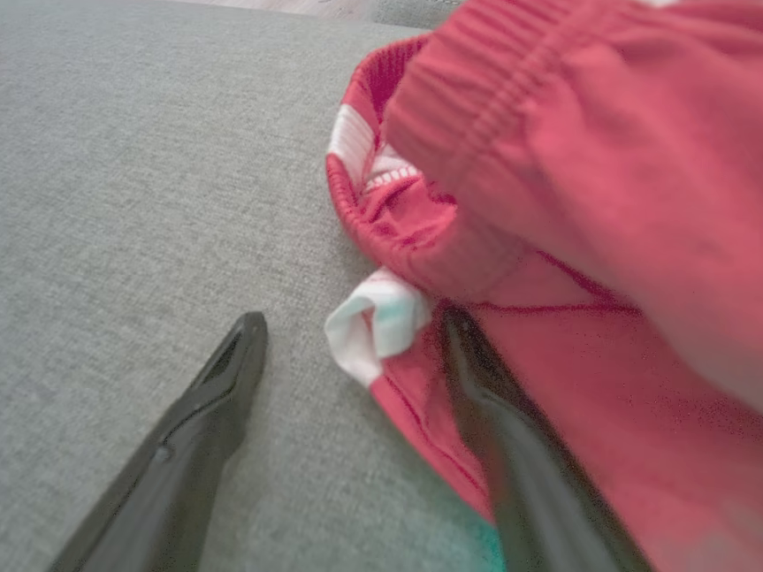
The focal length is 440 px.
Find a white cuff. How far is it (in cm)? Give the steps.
Pixel: (377, 320)
Endpoints: (337, 363), (412, 287)
Apparent size = √((412 − 337)² + (363 − 287)²) = 107 px
Physical size ≈ 2.2 cm
Distance = focal length × physical size ÷ apparent size = 440 × 2.2 ÷ 107 = 9.0 cm
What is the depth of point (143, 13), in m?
0.25
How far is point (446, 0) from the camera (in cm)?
35.2
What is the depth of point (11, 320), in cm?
11.2
